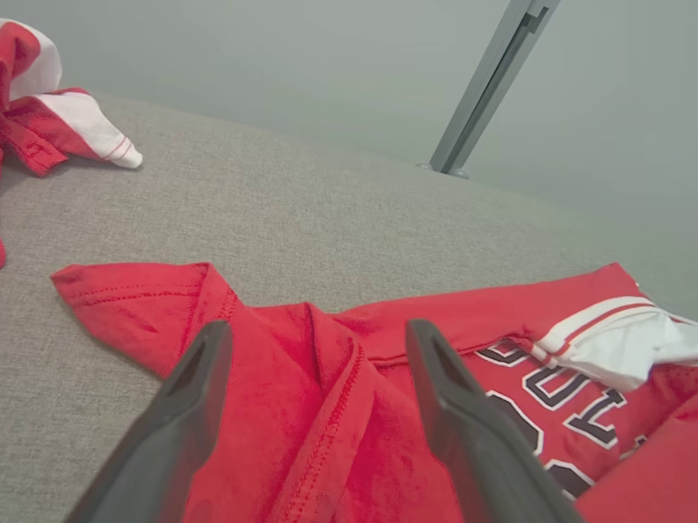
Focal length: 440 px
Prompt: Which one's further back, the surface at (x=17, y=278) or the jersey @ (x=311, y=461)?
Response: the surface at (x=17, y=278)

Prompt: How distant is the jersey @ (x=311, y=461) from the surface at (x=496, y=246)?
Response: 10.1 inches

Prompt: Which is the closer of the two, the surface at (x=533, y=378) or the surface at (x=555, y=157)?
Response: the surface at (x=533, y=378)

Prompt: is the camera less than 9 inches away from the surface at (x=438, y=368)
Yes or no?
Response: yes

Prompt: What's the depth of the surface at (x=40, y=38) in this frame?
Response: 10.1 inches

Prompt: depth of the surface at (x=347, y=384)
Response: 7.6 inches

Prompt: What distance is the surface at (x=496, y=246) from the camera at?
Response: 14.6 inches

